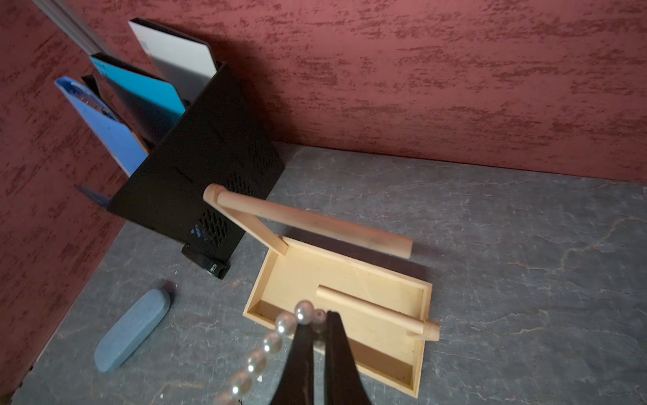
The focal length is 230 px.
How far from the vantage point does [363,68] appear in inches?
15.10

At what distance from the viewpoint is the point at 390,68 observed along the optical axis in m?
0.369

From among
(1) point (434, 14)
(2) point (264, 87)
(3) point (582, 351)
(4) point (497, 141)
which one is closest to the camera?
(1) point (434, 14)

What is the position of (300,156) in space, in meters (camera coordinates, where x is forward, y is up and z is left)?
(0.593, 0.101, 0.051)

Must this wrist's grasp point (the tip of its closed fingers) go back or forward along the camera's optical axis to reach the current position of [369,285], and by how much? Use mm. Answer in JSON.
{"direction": "forward", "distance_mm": 329}

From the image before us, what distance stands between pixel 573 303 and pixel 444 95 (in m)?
0.367

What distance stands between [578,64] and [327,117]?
1.261ft

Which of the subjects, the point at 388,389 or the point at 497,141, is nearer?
the point at 388,389

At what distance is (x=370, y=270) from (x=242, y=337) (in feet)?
0.890

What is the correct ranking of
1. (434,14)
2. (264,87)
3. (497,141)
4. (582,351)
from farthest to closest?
(264,87), (497,141), (582,351), (434,14)

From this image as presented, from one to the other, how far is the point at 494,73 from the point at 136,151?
51.3 centimetres

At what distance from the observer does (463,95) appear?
371 millimetres

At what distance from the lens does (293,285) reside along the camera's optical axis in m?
0.452

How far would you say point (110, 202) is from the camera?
0.269 m

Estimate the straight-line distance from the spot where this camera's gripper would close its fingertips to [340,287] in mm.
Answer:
357

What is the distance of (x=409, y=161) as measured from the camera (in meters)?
0.520

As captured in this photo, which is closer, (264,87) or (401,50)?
(401,50)

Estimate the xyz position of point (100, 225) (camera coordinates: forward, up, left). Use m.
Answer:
(0.622, -0.070, 0.602)

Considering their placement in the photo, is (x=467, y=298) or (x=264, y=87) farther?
(x=264, y=87)

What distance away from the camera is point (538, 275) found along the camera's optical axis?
1.241ft

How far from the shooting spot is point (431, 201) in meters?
0.471

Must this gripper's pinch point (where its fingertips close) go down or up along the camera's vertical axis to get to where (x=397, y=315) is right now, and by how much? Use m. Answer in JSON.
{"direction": "down", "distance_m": 0.078}

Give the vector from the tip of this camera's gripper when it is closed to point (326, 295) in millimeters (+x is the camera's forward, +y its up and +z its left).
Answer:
(199, -66, -8)

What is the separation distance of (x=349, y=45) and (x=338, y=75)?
0.057 m

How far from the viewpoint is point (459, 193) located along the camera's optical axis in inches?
18.29

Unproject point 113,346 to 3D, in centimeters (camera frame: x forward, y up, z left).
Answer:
(44.0, -26.9, 40.0)

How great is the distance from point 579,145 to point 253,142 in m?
0.576
